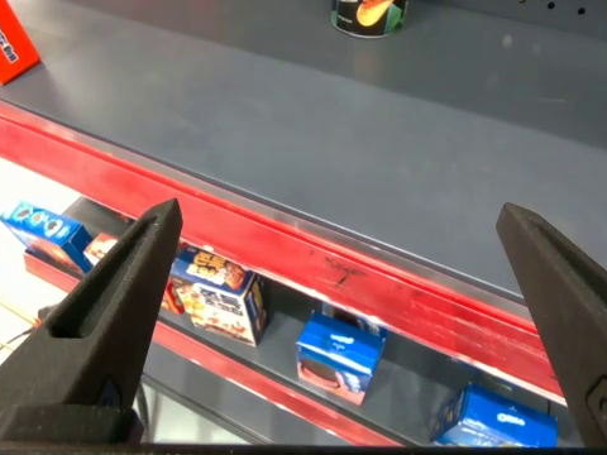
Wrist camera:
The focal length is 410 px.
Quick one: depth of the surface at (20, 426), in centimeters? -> 5.9cm
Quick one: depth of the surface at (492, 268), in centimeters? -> 22.7cm
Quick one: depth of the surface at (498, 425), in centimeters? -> 42.9cm
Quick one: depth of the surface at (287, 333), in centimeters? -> 62.3cm
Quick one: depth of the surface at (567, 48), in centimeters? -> 35.5cm
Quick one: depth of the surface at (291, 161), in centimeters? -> 27.7cm
